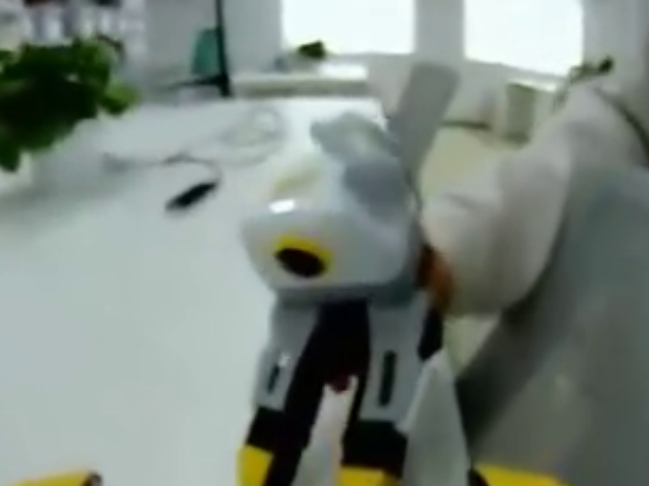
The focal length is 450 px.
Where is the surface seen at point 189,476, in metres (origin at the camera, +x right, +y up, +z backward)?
(-0.076, -0.136, -0.229)

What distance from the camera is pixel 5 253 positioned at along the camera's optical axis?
49.2cm

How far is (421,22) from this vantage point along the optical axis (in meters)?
4.56

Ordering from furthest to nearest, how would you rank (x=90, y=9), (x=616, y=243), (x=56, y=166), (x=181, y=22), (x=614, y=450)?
(x=181, y=22)
(x=90, y=9)
(x=56, y=166)
(x=616, y=243)
(x=614, y=450)

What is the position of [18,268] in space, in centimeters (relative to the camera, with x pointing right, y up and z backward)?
(-37.2, -2.7, -45.8)

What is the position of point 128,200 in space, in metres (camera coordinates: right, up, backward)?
(-0.312, 0.071, -0.672)

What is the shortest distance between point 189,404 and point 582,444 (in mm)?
249

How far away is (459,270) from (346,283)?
8.7cm

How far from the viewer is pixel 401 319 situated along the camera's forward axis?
208 mm

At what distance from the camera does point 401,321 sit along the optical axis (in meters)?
0.21

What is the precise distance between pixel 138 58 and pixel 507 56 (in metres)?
3.99

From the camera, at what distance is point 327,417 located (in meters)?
0.28

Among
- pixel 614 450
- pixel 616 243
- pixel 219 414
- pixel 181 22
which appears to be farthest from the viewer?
pixel 181 22

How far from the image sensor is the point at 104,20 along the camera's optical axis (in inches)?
131.78

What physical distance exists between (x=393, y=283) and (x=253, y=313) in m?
0.21

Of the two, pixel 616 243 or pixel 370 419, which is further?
pixel 616 243

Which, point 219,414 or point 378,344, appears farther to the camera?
point 219,414

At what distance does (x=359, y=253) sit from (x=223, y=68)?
6.547ft

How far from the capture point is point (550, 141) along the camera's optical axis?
30.0 cm

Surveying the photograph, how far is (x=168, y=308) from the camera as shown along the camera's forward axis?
15.40 inches

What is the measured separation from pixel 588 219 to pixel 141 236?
49.4cm

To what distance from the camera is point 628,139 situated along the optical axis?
0.882ft

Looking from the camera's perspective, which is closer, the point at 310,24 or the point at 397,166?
the point at 397,166
